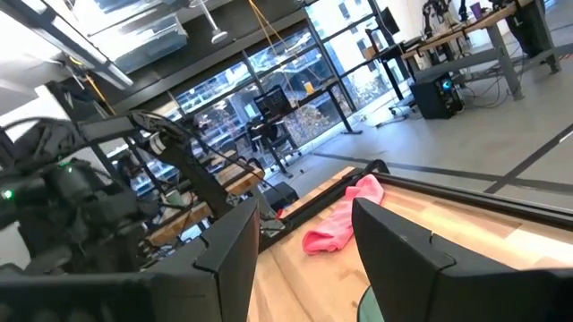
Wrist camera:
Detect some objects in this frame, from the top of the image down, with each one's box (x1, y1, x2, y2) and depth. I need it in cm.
- wooden desk: [402, 0, 533, 59]; 252.5 cm
- black computer monitor: [381, 7, 400, 35]; 391.7 cm
- black computer tower: [410, 73, 464, 119]; 339.9 cm
- black computer monitor: [253, 85, 293, 117]; 460.8 cm
- pink cloth: [303, 174, 384, 255]; 66.2 cm
- wooden desk: [248, 179, 573, 322]; 59.9 cm

